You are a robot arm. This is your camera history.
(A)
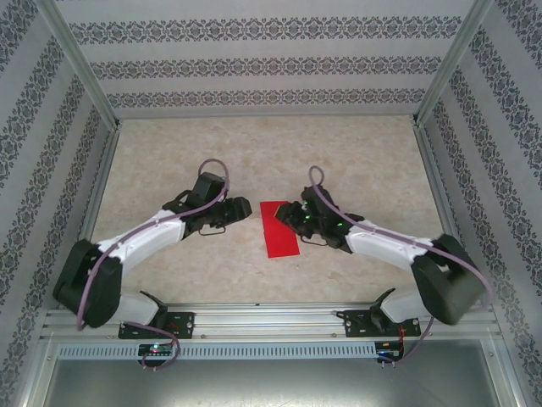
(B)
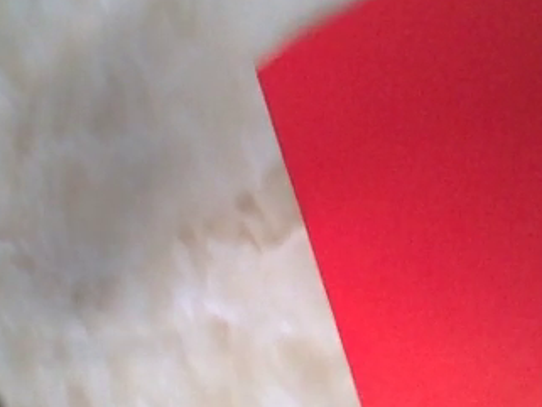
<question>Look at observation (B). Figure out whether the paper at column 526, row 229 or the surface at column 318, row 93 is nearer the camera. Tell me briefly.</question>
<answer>The paper at column 526, row 229, it seems.</answer>
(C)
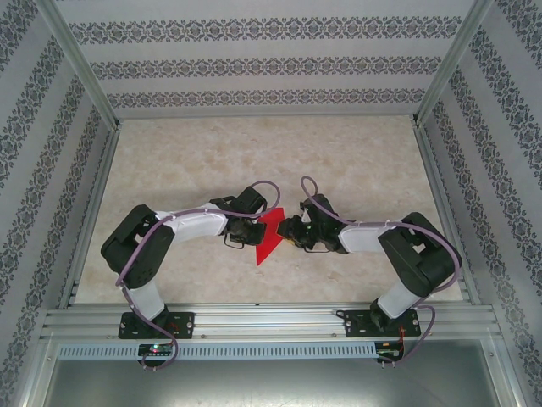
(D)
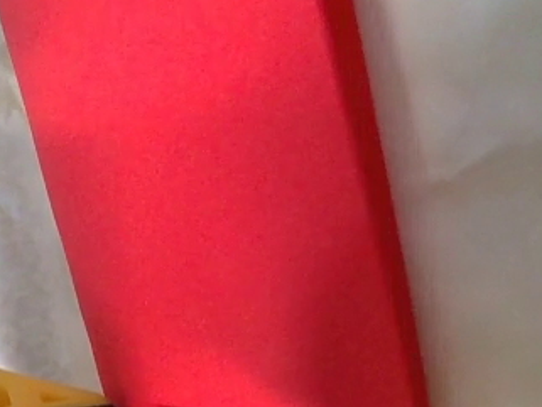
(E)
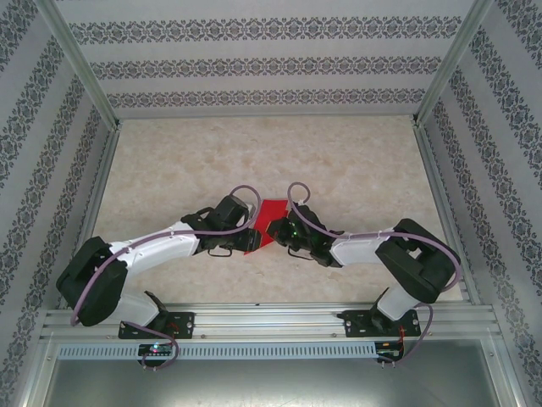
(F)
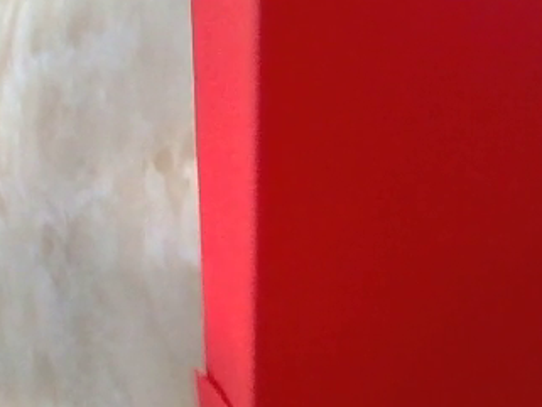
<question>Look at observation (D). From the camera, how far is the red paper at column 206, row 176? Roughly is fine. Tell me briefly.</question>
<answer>11 centimetres, roughly.</answer>
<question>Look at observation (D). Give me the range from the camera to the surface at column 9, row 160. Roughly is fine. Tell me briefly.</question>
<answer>Estimated at 18 centimetres.</answer>
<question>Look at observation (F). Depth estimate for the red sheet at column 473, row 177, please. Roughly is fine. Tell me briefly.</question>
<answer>Approximately 10 centimetres.</answer>
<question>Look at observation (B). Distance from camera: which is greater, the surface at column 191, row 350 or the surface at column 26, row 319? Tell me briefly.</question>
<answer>It's the surface at column 26, row 319.</answer>
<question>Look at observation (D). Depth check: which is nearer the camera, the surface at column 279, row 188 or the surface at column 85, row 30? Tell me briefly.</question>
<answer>Pretty sure it's the surface at column 279, row 188.</answer>
